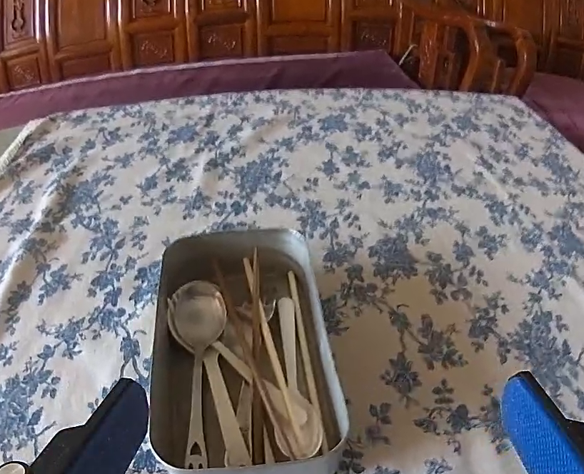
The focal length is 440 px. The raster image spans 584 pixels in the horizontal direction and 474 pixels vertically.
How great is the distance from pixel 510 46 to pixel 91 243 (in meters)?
0.996

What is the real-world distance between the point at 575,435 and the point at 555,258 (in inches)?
16.70

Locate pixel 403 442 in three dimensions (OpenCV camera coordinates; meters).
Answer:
(0.078, 0.147, 0.282)

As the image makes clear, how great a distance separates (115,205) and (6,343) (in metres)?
0.216

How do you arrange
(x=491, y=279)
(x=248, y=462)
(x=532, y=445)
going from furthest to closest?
(x=491, y=279)
(x=248, y=462)
(x=532, y=445)

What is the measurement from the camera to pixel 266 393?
11.21 inches

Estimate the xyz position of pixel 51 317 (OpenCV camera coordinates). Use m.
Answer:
(-0.230, 0.073, 0.369)

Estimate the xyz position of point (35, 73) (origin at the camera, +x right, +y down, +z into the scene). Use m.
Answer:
(-0.880, -0.560, 1.237)

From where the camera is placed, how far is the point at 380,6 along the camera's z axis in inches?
49.76

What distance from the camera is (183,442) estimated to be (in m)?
0.279

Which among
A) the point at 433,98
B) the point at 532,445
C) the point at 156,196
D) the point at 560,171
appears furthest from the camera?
the point at 433,98

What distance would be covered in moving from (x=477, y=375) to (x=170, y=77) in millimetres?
1116

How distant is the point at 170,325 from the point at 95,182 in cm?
30.3

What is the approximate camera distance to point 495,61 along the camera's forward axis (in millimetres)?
974

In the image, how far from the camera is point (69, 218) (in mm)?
485

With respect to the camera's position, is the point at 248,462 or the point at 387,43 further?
the point at 387,43

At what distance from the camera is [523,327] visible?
1.175 ft

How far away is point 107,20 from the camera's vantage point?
1202mm

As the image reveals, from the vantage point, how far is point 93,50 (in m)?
1.238

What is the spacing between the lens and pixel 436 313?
1.230 ft

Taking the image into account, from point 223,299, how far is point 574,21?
170.6 cm

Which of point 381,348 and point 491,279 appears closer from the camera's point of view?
point 381,348

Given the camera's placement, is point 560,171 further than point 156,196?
Yes
